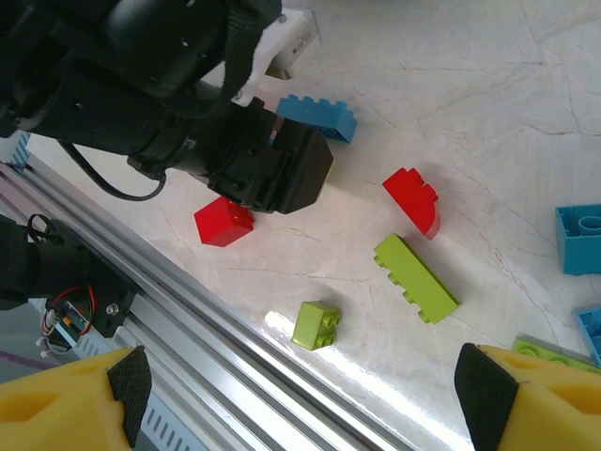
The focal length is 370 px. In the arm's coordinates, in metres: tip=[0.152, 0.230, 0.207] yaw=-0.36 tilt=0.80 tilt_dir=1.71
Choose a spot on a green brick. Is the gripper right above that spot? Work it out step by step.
Green brick: pixel (416, 278)
Where the gripper would land: (422, 327)
Gap right in the picture: about 0.003 m
Gap up in the picture: about 0.033 m
Picture right, in the arm's axes = (cos(yaw), sin(yaw)) = (cos(-0.36), sin(-0.36)) = (0.936, -0.352)
Picture up, in the arm's axes = (-sin(yaw), cos(yaw)) = (0.352, 0.936)
Move = gap right * picture right + gap up * picture up = 0.003 * (0.936, -0.352) + 0.033 * (0.352, 0.936) = (0.014, 0.030) m
Goal = tip + move = (0.152, 0.230) + (0.014, 0.030) = (0.166, 0.260) m
Length of the move = sqrt(0.014^2 + 0.030^2) = 0.033 m
Lined up (within 0.02 m)? 0.033 >= 0.02, so no
